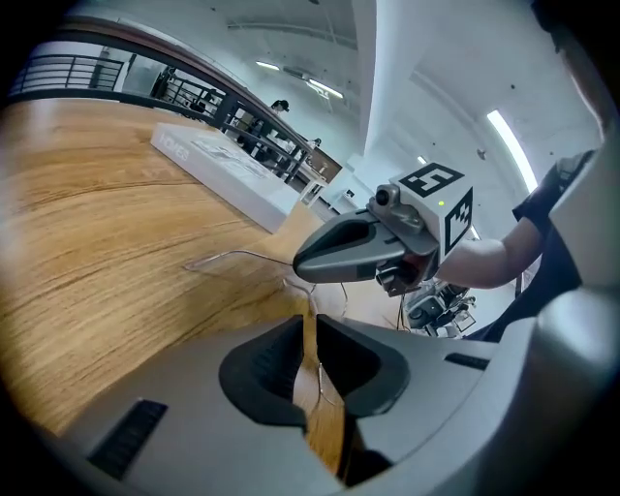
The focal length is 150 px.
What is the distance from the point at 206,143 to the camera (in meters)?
0.188

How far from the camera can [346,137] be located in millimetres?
4034

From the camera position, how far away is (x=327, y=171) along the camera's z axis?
4.608m

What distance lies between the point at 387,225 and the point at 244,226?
170 millimetres

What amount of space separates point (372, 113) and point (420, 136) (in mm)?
1990

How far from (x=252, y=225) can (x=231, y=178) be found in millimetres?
71

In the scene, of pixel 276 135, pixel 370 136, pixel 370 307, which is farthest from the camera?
pixel 370 136

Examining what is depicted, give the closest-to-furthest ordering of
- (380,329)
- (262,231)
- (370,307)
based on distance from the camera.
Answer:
1. (380,329)
2. (262,231)
3. (370,307)

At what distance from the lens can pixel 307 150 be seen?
61.62 inches

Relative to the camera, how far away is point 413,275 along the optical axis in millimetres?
128

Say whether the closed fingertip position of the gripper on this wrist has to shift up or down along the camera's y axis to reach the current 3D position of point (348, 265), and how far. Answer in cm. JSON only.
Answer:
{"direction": "up", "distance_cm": 3.5}

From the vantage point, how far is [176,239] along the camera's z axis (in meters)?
0.103

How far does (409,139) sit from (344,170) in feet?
7.205

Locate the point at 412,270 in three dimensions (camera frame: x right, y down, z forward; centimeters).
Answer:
(10.6, 2.7, 12.9)

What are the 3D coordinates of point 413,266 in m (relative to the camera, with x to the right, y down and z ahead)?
(0.105, 0.023, 0.127)

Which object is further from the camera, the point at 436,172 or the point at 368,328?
the point at 436,172

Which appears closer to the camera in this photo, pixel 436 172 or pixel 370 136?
pixel 436 172

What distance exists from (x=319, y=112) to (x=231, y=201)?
5.609m

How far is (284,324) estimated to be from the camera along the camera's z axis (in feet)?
0.288

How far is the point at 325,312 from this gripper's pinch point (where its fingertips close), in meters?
0.069

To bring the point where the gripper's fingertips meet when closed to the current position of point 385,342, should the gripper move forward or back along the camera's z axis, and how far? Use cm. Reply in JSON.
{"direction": "back", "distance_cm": 5.1}

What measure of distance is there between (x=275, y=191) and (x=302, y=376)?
252mm

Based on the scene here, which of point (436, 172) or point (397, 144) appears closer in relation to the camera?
point (436, 172)

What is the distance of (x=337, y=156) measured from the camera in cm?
436.1

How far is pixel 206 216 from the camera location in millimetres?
147

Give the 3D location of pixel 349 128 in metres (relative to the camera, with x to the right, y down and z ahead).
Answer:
(1.333, -3.741, 3.891)

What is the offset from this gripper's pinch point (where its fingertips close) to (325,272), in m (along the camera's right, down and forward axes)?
(0.008, -0.028, 0.021)
